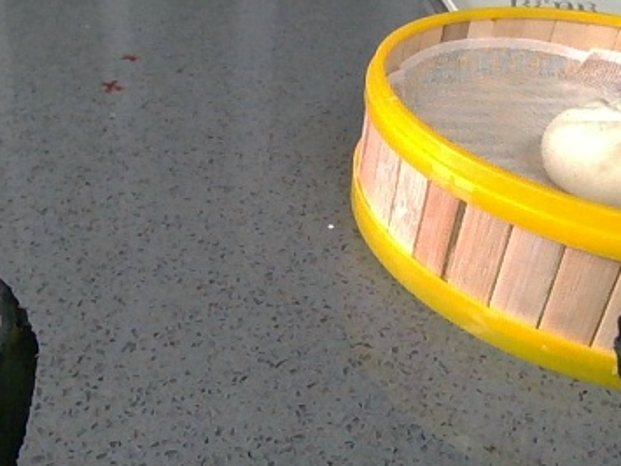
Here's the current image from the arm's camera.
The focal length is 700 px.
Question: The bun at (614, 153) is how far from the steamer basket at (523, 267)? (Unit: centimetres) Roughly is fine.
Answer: 8 cm

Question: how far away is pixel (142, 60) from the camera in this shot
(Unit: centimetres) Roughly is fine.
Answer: 46 cm

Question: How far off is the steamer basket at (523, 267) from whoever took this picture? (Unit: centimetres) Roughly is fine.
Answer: 25 cm

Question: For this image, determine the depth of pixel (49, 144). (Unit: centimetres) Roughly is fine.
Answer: 36 cm

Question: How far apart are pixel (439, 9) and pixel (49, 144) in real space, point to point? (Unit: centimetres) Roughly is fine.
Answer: 39 cm

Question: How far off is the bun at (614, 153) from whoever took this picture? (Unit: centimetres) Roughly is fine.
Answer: 29 cm

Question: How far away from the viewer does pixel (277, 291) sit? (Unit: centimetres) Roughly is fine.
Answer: 28 cm

